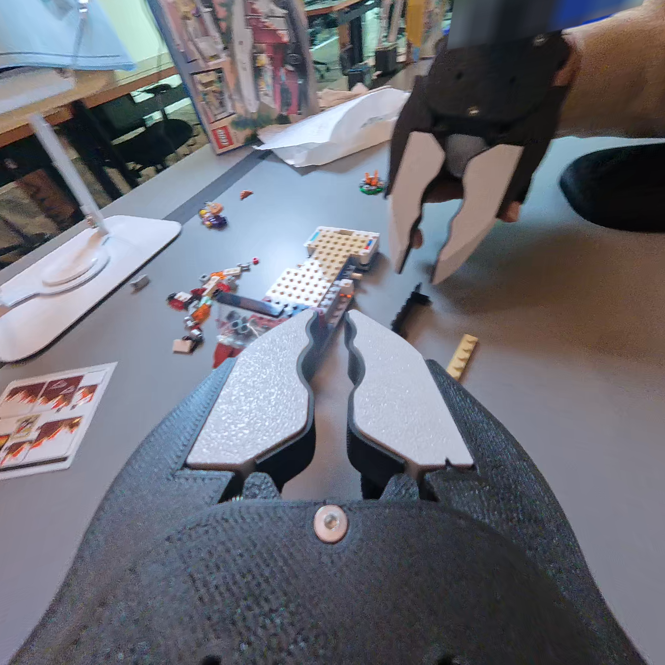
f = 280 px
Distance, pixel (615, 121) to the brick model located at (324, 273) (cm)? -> Approximately 24.3 cm
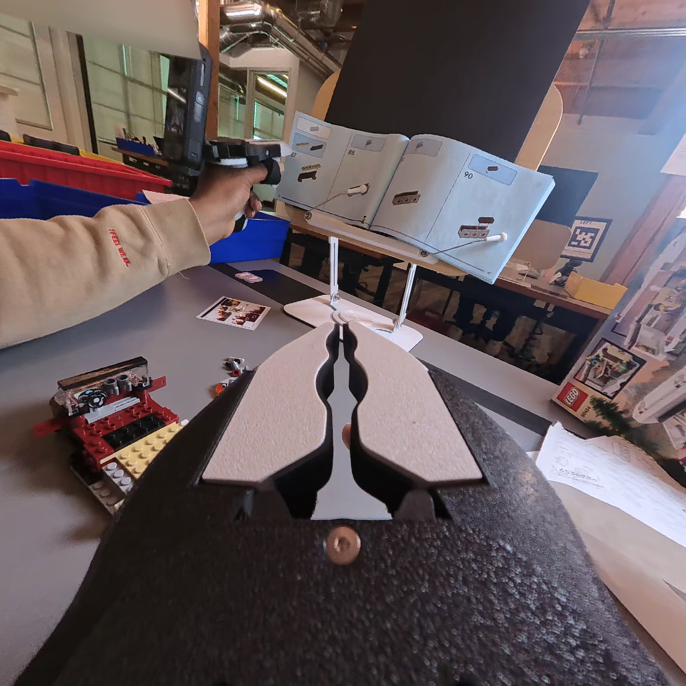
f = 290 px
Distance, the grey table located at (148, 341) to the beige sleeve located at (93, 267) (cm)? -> Approximately 9.2 cm
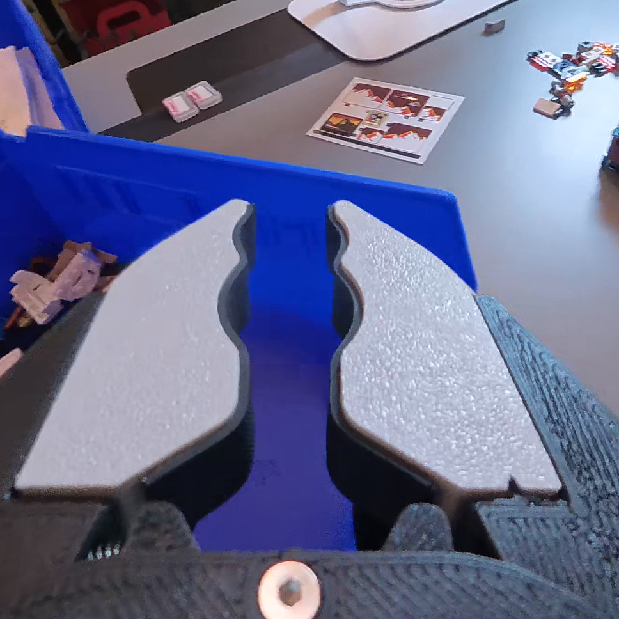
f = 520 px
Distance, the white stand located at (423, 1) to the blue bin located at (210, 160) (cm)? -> Approximately 35.3 cm
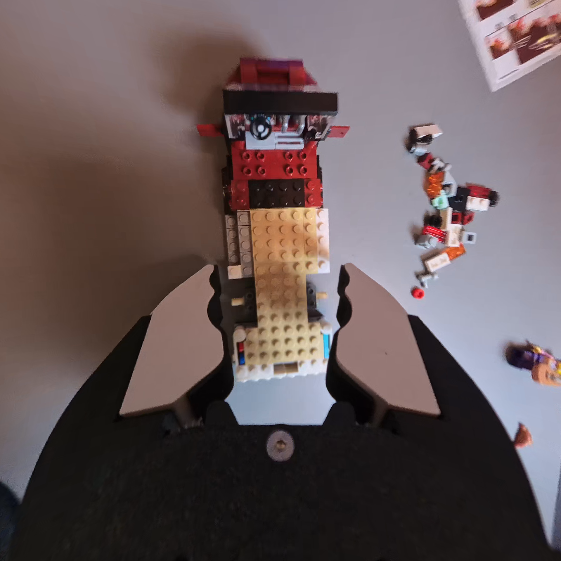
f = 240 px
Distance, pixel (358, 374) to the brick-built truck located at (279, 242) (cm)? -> Approximately 9.4 cm
